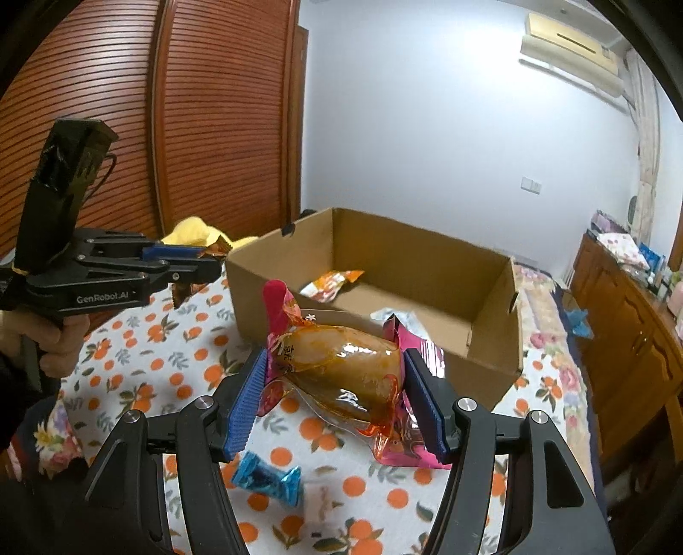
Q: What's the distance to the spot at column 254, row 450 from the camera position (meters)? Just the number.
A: 0.204
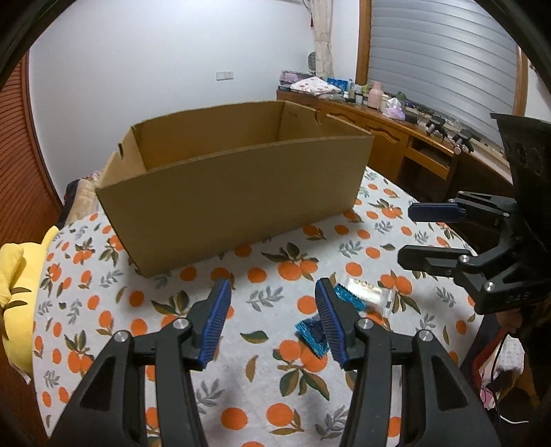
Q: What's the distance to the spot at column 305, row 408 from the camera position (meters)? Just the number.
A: 0.120
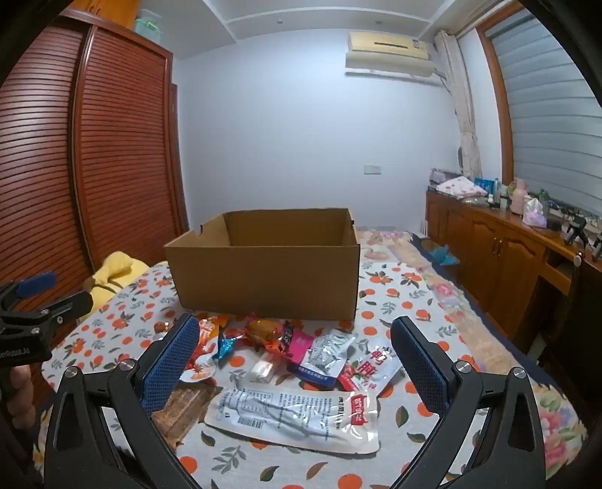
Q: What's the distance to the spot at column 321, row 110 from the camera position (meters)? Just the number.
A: 1.855
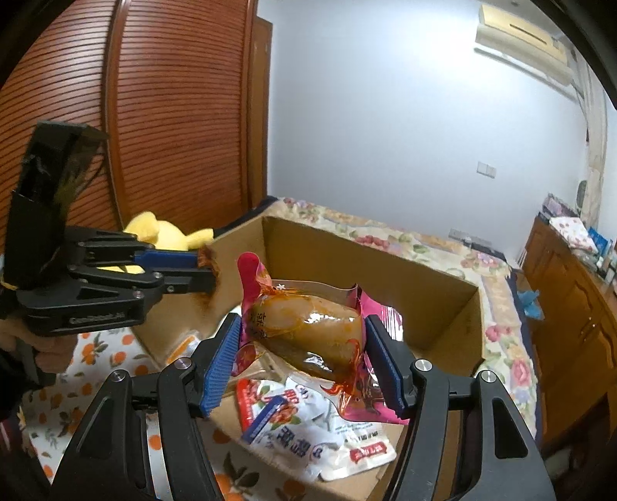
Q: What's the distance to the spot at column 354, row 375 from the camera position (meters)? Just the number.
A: 0.089
